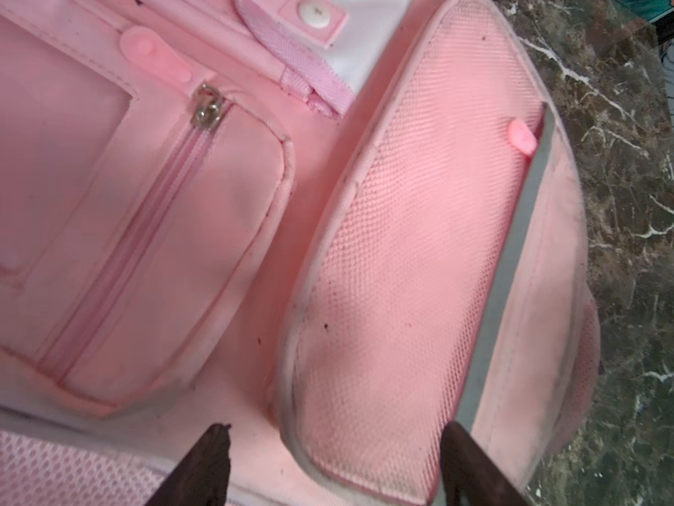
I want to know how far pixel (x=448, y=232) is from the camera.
Looks like 15.5 cm.

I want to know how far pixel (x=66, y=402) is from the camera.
Looks like 10.0 cm.

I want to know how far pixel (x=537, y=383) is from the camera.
Looks like 16.9 cm.

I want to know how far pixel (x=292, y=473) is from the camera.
Looks like 13.1 cm.

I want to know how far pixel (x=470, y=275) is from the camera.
Looks like 15.9 cm.

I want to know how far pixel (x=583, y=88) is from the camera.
Looks like 42.4 cm.

